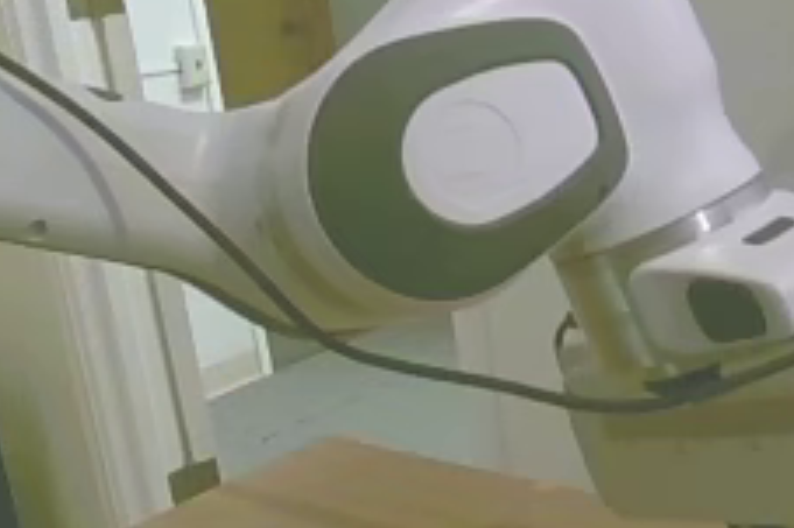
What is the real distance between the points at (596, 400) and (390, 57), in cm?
20.5
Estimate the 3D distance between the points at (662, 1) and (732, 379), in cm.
13.8
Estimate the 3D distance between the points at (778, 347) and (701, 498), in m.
0.11
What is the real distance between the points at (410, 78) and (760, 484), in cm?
20.4
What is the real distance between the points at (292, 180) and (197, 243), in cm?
9.7
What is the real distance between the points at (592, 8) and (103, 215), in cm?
19.2
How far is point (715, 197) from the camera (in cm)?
49.5
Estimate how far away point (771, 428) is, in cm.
49.6
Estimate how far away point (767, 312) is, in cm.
44.8
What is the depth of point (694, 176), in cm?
48.5
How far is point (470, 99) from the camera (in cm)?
43.4
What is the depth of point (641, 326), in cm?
49.1
